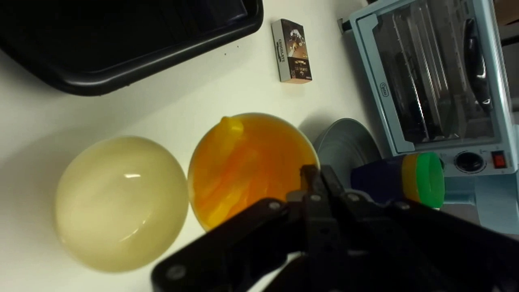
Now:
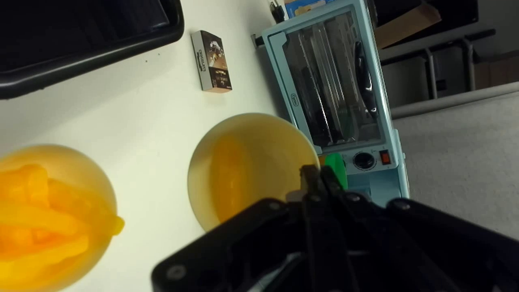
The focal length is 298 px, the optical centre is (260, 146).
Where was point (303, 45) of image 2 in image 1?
[398, 27]
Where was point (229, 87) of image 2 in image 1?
[309, 78]
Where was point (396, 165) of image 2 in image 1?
[514, 170]
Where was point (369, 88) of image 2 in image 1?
[482, 75]
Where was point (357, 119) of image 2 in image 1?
[463, 111]
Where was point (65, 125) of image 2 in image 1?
[148, 118]
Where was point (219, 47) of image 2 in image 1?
[300, 35]
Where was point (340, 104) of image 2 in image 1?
[442, 93]
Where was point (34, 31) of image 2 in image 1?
[124, 31]
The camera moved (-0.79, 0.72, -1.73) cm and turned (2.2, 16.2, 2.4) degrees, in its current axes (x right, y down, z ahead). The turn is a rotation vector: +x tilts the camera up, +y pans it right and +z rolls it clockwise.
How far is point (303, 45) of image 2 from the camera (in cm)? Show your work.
In image 1: (398, 27)
Lens distortion: small
With the camera's turn undone = (398, 27) rotated by (-2.2, -16.2, -2.4) degrees = (300, 46)
Shift in x = 300 - 303 = -3 px, too small to triangulate
Estimated depth ~ 54.9 cm
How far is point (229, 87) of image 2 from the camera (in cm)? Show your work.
In image 1: (309, 78)
Lens distortion: small
With the camera's turn undone = (309, 78) rotated by (-2.2, -16.2, -2.4) degrees = (221, 90)
Shift in x = 221 - 229 = -8 px, too small to triangulate
Estimated depth ~ 41.8 cm
